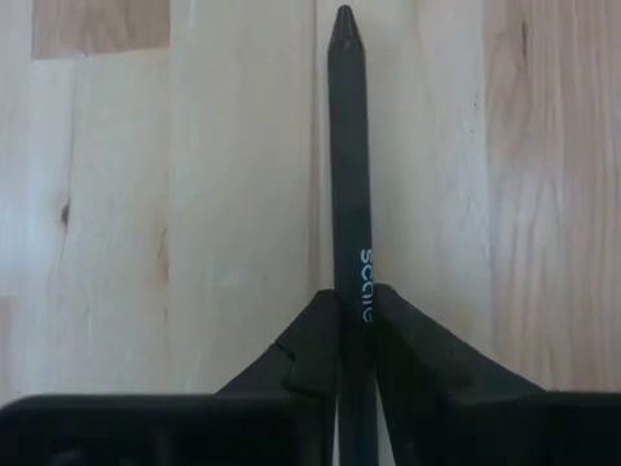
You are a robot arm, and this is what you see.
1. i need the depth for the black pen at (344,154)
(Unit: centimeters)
8.9 cm
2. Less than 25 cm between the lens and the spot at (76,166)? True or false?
True
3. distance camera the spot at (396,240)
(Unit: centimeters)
9.1 cm
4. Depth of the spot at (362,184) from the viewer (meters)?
0.088 m
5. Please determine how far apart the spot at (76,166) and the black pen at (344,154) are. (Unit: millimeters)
66 mm
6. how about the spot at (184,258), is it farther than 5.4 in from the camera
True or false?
False
